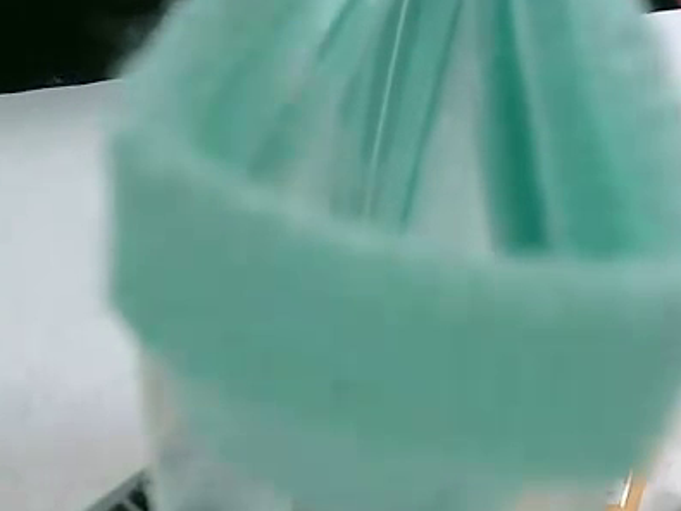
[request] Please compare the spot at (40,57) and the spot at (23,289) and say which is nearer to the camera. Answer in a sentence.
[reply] The spot at (23,289) sits closer.
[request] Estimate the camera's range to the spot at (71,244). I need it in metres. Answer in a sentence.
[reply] The depth is 0.351 meters.
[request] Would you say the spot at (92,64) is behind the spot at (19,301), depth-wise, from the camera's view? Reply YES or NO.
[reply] YES
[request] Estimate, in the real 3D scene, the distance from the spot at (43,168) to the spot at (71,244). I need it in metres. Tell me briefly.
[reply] About 0.065 meters, straight-line.
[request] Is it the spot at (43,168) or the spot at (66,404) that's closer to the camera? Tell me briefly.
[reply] Looks like the spot at (66,404).
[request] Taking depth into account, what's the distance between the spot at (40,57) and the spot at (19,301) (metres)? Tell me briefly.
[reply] Somewhere around 0.322 meters.
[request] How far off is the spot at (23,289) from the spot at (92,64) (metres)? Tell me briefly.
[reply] Just about 0.313 meters.
